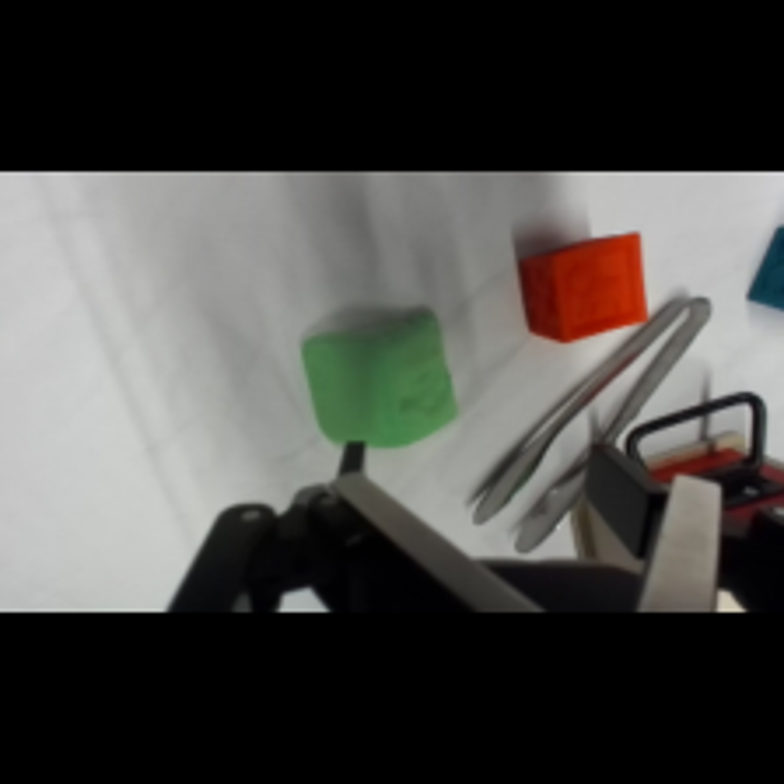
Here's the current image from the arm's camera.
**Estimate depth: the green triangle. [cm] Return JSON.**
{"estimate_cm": 26.0}

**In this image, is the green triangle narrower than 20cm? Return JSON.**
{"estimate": true}

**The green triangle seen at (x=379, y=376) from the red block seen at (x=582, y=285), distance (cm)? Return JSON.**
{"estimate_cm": 13.6}

